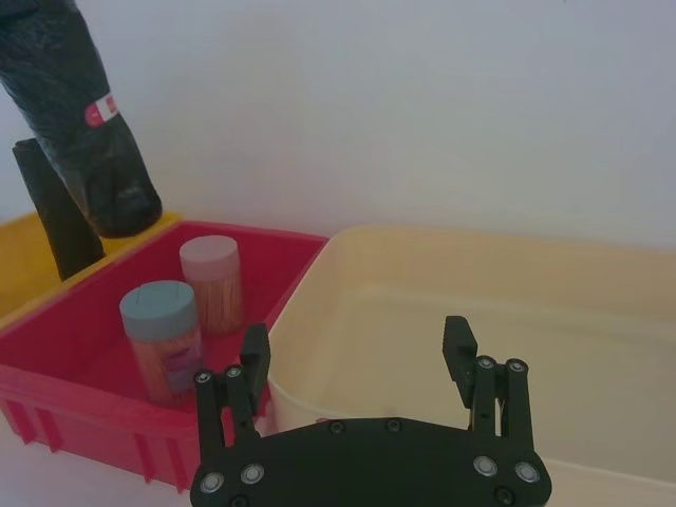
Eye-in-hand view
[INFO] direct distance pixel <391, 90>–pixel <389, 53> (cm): 3.0
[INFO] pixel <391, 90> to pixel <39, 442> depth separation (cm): 8.9
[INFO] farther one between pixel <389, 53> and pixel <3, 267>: pixel <3, 267>
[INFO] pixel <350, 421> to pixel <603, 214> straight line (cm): 33.8
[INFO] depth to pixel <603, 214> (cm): 35.5
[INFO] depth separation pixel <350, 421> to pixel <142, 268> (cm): 27.2
